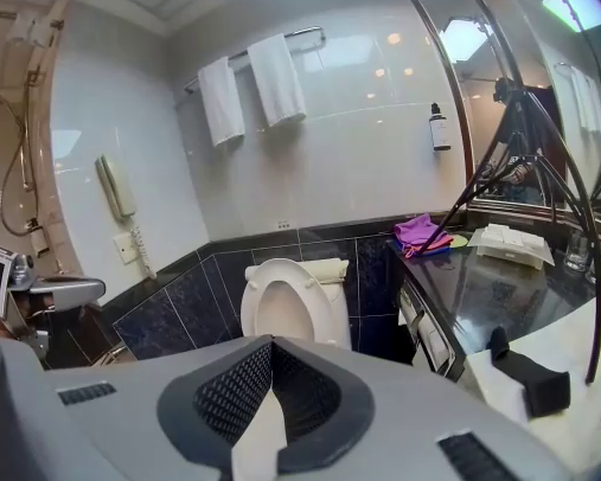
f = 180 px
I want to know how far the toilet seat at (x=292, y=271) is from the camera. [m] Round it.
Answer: around 0.60 metres
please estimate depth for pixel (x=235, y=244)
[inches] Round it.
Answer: around 32 inches
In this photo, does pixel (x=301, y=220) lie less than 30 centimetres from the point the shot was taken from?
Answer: no
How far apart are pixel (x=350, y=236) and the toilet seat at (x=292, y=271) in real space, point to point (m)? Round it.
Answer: around 0.28 metres
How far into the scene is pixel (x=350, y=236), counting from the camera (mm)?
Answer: around 716 millimetres
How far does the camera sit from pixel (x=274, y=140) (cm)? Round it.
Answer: around 64 centimetres
